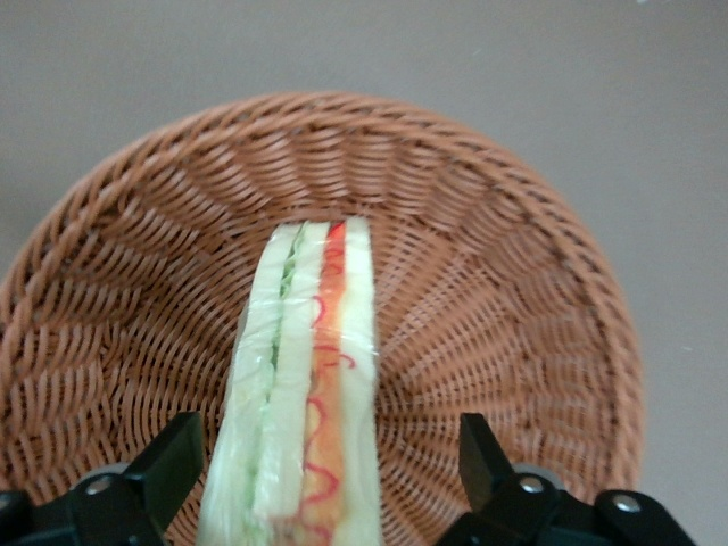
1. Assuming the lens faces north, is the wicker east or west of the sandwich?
east
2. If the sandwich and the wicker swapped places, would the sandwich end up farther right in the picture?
yes
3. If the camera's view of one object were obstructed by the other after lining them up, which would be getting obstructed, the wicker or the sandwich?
the wicker
